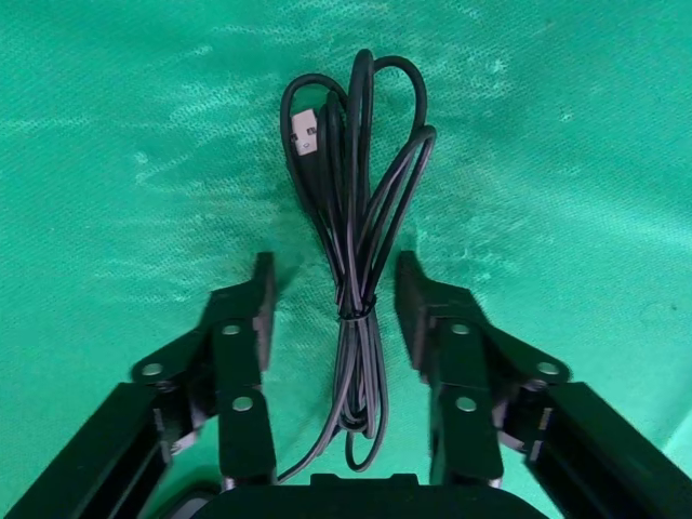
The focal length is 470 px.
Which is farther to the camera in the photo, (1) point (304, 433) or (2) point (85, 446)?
(1) point (304, 433)

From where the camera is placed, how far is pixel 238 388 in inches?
3.93

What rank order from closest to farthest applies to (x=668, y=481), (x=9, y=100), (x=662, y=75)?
(x=668, y=481), (x=9, y=100), (x=662, y=75)

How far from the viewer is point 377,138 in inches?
5.77

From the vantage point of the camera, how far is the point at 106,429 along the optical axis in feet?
0.290

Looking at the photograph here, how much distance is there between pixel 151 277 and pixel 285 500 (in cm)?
10.0

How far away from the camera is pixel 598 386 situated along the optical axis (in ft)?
0.659

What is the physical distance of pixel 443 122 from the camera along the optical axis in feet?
0.486

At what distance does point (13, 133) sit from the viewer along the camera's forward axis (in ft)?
0.416

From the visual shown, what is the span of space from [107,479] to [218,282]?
0.081m

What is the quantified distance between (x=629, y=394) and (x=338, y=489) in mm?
178

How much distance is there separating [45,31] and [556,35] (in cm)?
14.4

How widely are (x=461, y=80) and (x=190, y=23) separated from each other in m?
0.079

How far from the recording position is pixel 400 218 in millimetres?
153

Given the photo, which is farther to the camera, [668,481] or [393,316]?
[393,316]

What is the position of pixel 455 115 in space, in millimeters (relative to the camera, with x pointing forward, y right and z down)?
(148, 33, -44)

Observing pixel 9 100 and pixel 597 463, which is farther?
pixel 9 100

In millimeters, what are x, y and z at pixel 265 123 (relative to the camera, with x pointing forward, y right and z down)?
(139, -24, -40)

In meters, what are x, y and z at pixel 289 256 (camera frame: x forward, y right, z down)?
(0.156, -0.019, -0.001)

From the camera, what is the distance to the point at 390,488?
0.246 feet

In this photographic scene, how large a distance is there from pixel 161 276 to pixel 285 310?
43 millimetres

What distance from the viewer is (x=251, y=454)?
8.5 cm

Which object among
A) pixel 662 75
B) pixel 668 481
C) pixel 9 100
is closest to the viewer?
pixel 668 481
